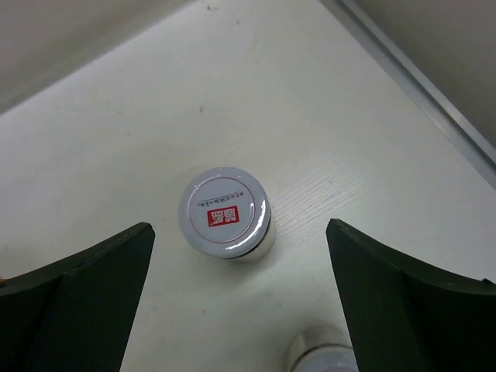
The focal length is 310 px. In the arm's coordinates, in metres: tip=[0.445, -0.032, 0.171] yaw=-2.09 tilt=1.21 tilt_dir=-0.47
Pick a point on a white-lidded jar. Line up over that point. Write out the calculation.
White-lidded jar: at (225, 207)
Spot straight below the gripper: (254, 245)
Gap right in the picture ≈ -0.019 m
Gap up in the picture ≈ 0.025 m
Picture right, in the arm's axes = (cos(yaw), sin(yaw)) = (cos(-2.09), sin(-2.09)) = (-0.496, -0.868)
Picture up, in the arm's axes = (-sin(yaw), cos(yaw)) = (0.868, -0.496)
Move = gap right × picture right + gap up × picture up = -0.019 × (-0.496, -0.868) + 0.025 × (0.868, -0.496) = (0.031, 0.004) m
New position = tip + move = (0.445, -0.032) + (0.031, 0.004) = (0.476, -0.028) m
Length of the move = √(0.031² + 0.004²) = 0.031 m
Lined up before the move (within 0.02 m)? 0.031 ≥ 0.02, so no
